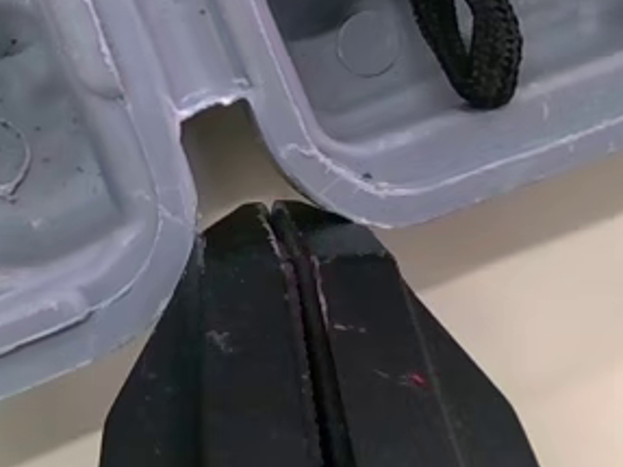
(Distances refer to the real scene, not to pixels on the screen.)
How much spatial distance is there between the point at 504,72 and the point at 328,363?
46mm

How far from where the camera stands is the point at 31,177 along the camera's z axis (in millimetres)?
98

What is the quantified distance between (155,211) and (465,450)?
40 millimetres

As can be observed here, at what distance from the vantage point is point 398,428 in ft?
0.209

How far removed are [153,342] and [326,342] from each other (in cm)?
1.6

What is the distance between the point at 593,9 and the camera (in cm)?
11.3

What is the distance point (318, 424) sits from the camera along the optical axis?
0.065m

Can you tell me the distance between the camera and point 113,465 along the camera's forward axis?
61 mm

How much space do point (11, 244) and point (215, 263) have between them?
2.9 centimetres

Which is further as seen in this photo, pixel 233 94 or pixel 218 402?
pixel 233 94

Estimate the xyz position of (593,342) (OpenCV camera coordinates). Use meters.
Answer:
(0.036, 0.014, 0.116)

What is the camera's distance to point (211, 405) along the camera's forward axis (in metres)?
0.063

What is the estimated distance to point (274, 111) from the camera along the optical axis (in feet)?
0.298

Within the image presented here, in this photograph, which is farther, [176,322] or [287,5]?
[287,5]

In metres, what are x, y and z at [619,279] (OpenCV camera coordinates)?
(0.039, 0.006, 0.116)

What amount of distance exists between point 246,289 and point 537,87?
0.047 meters

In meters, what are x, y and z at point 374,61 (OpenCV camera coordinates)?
(0.008, -0.022, 0.108)

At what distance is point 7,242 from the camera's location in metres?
0.097

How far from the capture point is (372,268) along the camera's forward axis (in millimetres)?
83

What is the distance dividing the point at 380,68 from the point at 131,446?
6.2 cm
